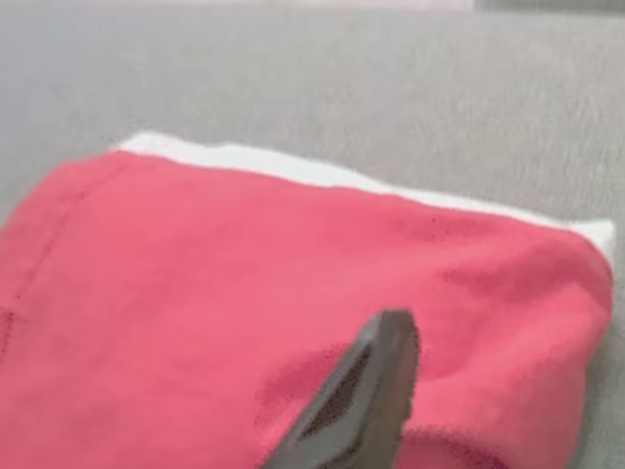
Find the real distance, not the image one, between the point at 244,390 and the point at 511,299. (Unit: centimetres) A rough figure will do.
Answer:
about 6 cm
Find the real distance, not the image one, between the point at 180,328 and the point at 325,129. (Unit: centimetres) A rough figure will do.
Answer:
about 14 cm
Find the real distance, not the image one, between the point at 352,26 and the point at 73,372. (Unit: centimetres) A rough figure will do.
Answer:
about 24 cm
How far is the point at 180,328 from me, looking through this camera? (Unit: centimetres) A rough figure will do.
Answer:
about 20 cm
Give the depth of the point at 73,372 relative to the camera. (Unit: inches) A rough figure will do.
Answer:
about 8 in
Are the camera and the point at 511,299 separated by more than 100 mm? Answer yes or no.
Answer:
yes
